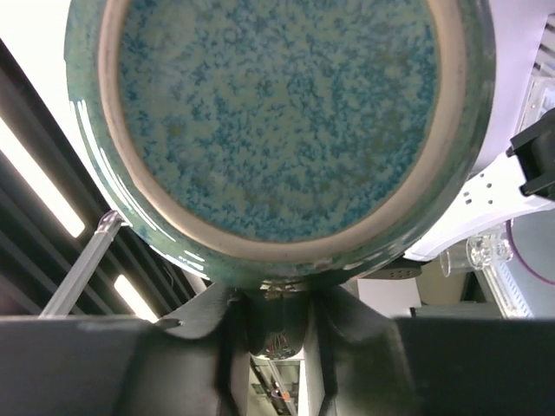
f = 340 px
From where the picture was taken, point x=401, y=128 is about 8.1 centimetres away.
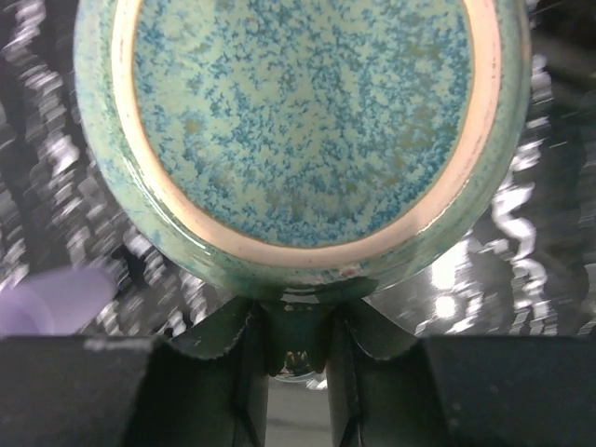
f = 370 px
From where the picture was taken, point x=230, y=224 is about 7.4 centimetres away.
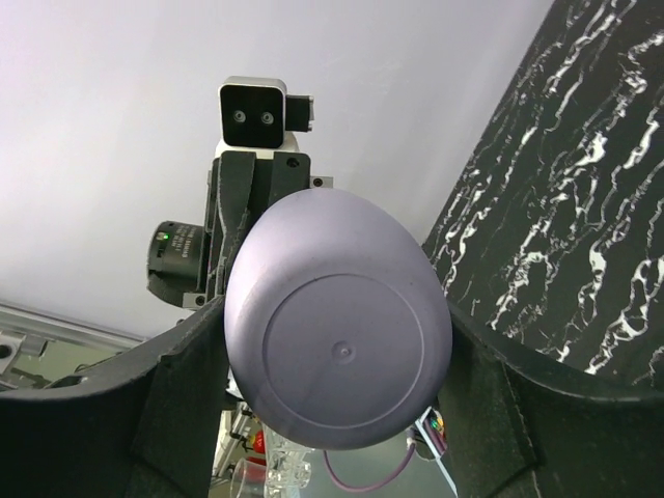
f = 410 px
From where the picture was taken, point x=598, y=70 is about 50.4 centimetres away.
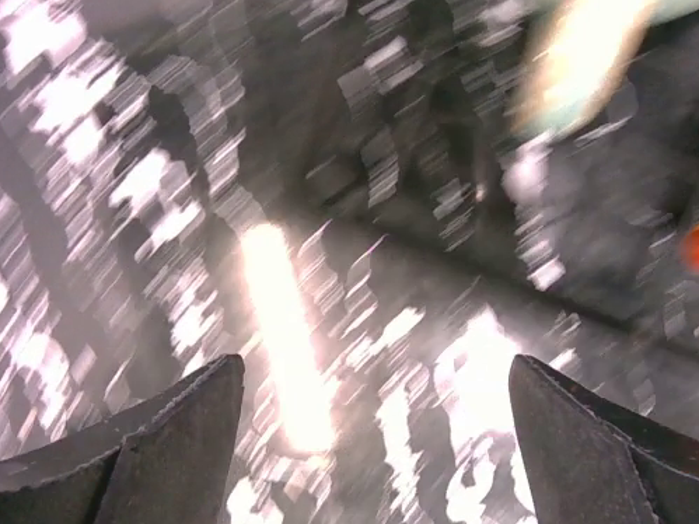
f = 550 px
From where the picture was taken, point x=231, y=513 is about 32.6 centimetres away.
